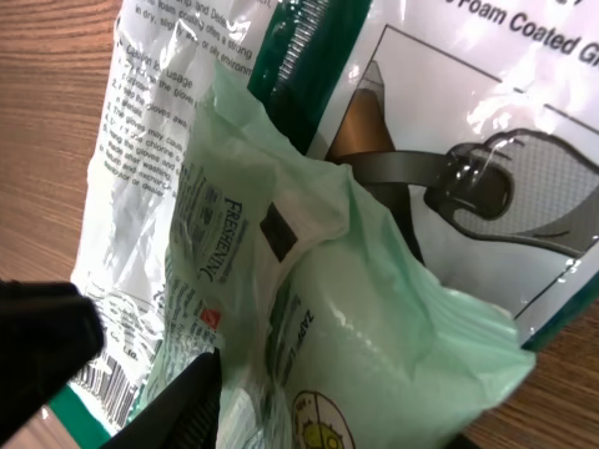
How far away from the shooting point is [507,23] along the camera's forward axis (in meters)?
0.07

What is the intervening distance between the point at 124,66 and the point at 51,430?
244 mm

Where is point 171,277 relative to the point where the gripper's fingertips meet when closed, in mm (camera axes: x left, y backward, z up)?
(32, -11, 21)

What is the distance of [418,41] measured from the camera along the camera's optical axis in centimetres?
8.2

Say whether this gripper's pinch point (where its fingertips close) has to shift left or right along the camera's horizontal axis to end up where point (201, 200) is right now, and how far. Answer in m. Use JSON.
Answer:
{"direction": "left", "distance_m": 0.021}

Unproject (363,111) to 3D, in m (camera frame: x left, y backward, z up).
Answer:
(-0.014, -0.091, 0.025)

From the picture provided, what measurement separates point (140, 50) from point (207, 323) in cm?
8.4

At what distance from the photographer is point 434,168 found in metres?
0.09

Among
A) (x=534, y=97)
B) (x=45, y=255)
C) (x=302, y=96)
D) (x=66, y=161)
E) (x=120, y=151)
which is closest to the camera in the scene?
(x=534, y=97)

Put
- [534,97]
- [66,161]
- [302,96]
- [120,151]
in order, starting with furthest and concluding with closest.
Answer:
[66,161] > [120,151] > [302,96] > [534,97]

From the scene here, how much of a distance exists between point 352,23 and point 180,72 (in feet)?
0.18

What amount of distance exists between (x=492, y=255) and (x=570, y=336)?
0.02m

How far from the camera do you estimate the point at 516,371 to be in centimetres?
6.6

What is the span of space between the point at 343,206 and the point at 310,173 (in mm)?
11

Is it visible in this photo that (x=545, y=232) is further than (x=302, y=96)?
No

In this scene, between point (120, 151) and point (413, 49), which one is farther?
point (120, 151)

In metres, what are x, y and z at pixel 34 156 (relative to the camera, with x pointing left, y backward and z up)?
(0.125, -0.187, 0.032)

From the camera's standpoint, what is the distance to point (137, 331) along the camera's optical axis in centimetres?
15.6

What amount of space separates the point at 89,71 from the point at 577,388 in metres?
0.17

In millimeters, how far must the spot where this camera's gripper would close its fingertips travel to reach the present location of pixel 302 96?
66

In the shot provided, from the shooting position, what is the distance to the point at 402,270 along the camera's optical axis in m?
0.07

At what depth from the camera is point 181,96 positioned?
11.7 cm

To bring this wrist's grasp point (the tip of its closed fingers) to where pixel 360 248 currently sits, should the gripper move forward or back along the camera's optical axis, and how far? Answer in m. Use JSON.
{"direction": "back", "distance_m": 0.021}

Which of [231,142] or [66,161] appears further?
[66,161]

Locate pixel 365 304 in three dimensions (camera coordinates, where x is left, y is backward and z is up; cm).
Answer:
(-1.1, -6.9, -1.4)

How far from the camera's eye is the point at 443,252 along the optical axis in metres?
0.09

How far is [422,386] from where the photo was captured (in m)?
0.06
